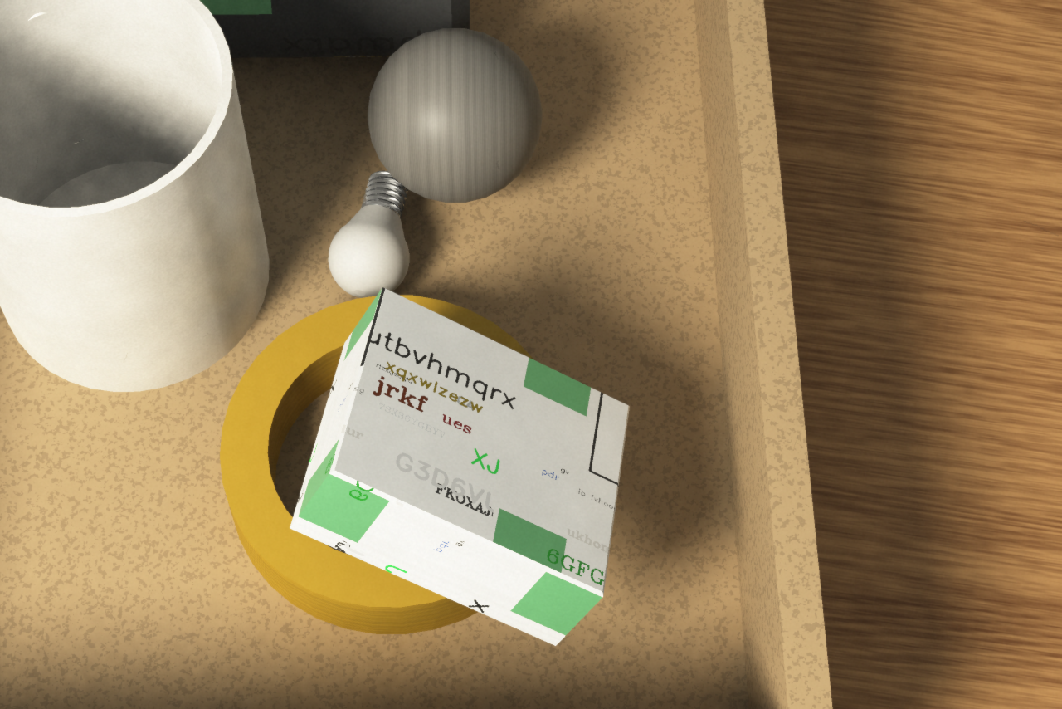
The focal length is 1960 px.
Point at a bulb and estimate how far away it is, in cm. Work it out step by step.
Position in the image: (372, 242)
Edge pixels: (349, 221), (409, 256)
Apparent span = sqrt((409 - 349)^2 + (256 - 221)^2) = 69 px
Real span ≈ 2.3 cm
Distance = focal length * real span / apparent span = 1960 * 2.3 / 69 = 65.3 cm
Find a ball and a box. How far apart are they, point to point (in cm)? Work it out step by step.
Ball: at (455, 115), depth ≈ 61.1 cm
Box: at (466, 469), depth ≈ 53.5 cm
Difference in the image plane ≈ 10.6 cm
Depth difference = 61.1 - 53.5 = 7.6 cm
Total distance = sqrt(difference in the image plane^2 + depth difference^2) = sqrt(10.6^2 + 7.6^2) = 13.0 cm
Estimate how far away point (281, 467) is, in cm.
62.0
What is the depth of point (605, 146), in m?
0.679
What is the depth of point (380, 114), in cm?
62.3
